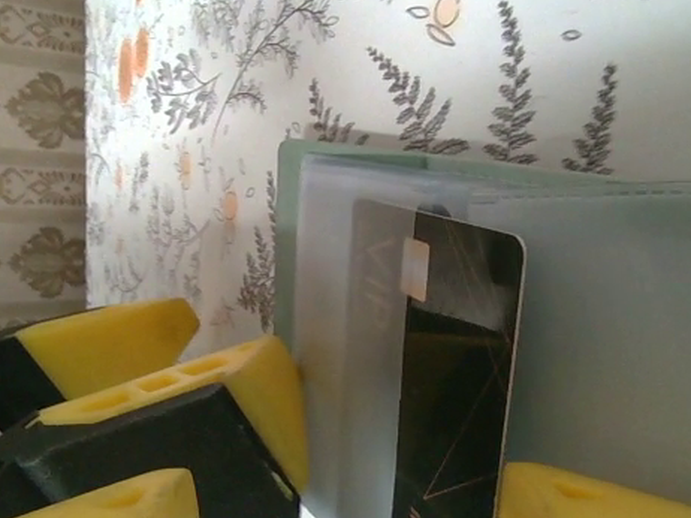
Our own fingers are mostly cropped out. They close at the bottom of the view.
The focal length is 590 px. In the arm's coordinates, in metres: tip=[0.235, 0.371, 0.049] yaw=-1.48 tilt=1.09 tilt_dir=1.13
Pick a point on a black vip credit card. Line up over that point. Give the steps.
Black vip credit card: pixel (461, 270)
Where the gripper would land: (452, 469)
Gap right in the picture ≈ 0.005 m
Gap up in the picture ≈ 0.035 m
Picture right, in the arm's axes = (cos(yaw), sin(yaw)) = (cos(-1.48), sin(-1.48)) = (0.091, -0.996)
Picture up, in the arm's axes = (-sin(yaw), cos(yaw)) = (0.996, 0.091)
Move = gap right × picture right + gap up × picture up = 0.005 × (0.091, -0.996) + 0.035 × (0.996, 0.091) = (0.035, -0.002) m
Goal = tip + move = (0.235, 0.371) + (0.035, -0.002) = (0.270, 0.369) m
Length of the move = √(0.035² + (-0.002)²) = 0.035 m
Already lined up (within 0.02 m)? 0.035 ≥ 0.02, so no
